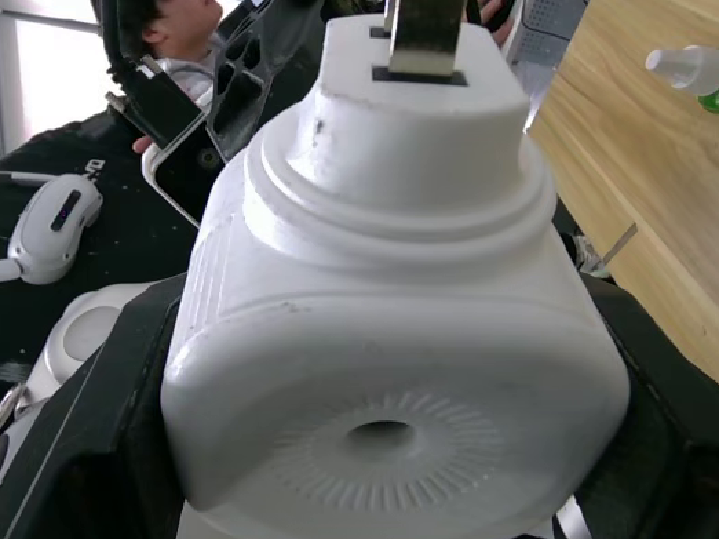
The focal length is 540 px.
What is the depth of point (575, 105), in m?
0.569
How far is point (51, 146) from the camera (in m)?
0.870
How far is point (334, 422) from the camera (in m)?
0.065
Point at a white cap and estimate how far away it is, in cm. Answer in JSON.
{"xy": [699, 70], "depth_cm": 32.5}
